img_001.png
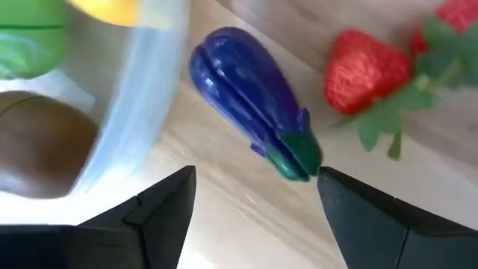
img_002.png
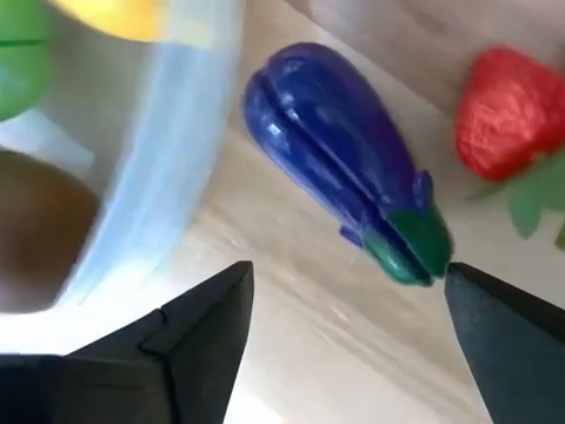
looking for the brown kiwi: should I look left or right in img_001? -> Left
